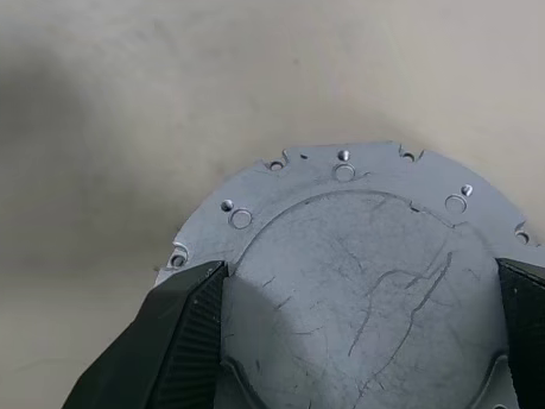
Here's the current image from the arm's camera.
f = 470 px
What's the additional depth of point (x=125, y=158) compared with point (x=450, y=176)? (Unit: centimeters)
~5.6 centimeters.
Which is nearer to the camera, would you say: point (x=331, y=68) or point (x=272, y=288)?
Point (x=272, y=288).
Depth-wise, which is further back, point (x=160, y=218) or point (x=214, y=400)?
Point (x=160, y=218).
